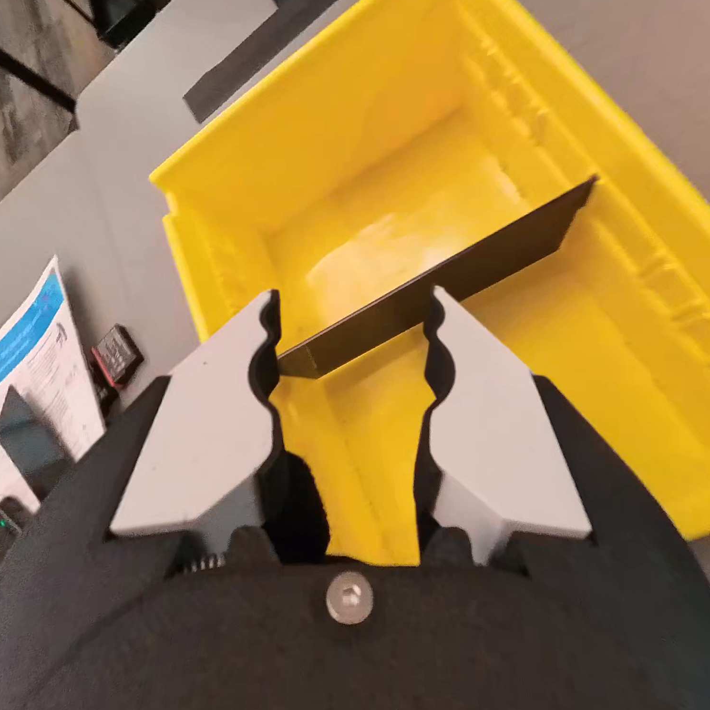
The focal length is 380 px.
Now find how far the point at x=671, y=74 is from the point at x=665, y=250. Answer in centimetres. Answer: ~16.5 cm
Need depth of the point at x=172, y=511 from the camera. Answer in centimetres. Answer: ~6.5 cm
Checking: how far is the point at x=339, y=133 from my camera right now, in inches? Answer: ~10.1 in
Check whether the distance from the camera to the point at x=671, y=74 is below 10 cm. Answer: No
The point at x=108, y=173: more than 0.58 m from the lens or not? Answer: No
